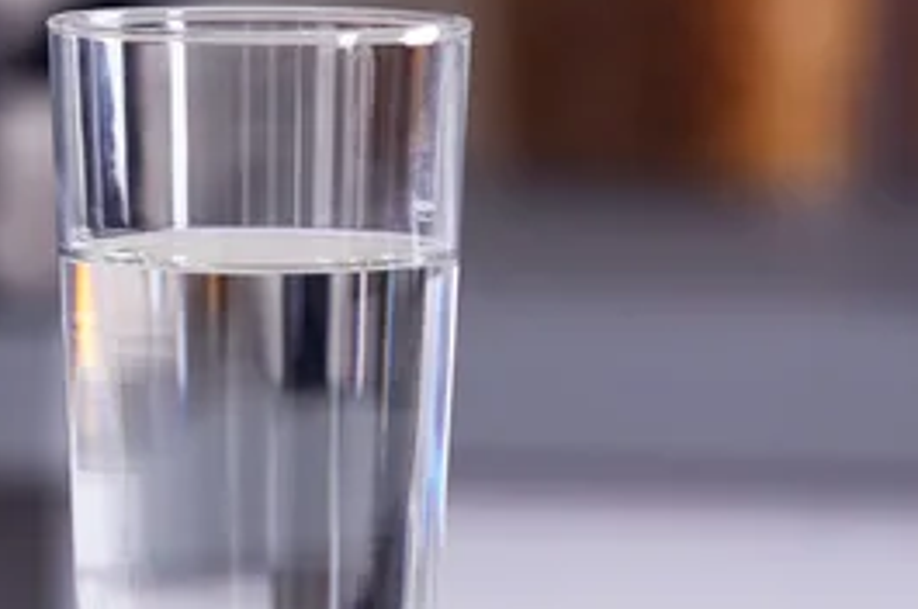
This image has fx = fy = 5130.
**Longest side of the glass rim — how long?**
About 6.7 centimeters

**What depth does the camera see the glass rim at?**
About 81.9 centimeters

